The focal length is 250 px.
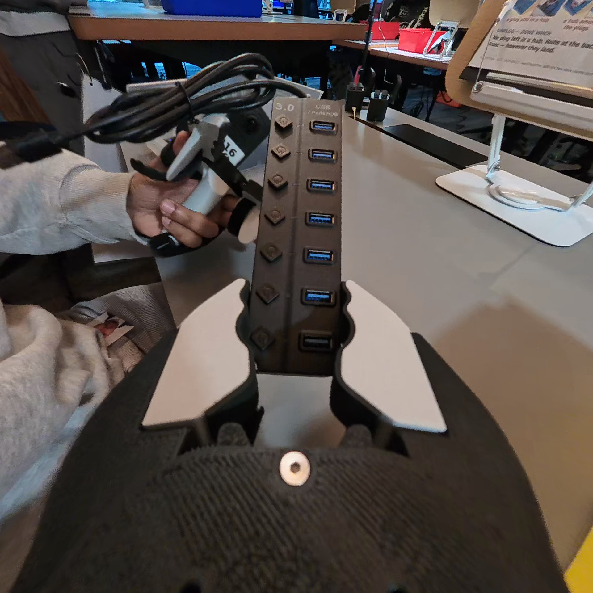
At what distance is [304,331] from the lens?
119mm

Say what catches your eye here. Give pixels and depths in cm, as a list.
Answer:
- black mat (426, 141): 59.8 cm
- printed sheet (544, 54): 29.2 cm
- black USB hub (298, 224): 14.0 cm
- grey table (449, 288): 28.9 cm

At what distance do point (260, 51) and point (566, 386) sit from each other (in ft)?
3.049

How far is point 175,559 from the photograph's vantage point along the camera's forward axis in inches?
1.54

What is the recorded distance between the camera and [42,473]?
6.76 inches

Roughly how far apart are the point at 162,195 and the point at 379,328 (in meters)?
0.263

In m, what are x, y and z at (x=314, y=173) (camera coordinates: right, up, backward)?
(0.011, 0.075, -0.151)

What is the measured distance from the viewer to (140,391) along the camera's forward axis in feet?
0.227

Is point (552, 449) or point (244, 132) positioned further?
point (244, 132)

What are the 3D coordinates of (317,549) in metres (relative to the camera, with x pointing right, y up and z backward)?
(0.003, -0.041, -0.041)

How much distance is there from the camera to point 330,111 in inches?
6.56

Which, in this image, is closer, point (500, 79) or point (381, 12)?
point (500, 79)

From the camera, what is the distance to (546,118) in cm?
29.5

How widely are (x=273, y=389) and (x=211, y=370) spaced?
143 mm

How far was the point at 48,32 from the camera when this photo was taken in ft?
2.303

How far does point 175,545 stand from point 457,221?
45.7 centimetres

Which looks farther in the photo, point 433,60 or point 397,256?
point 433,60

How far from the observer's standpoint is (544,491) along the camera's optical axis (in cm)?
16.9
